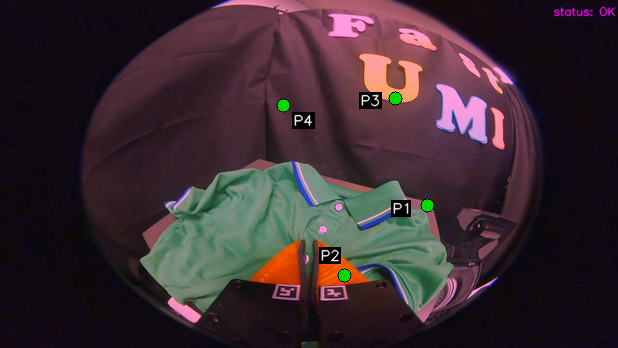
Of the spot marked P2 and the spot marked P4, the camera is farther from the spot marked P4.
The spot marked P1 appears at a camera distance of 25 centimeters.
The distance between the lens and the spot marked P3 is 57 centimeters.
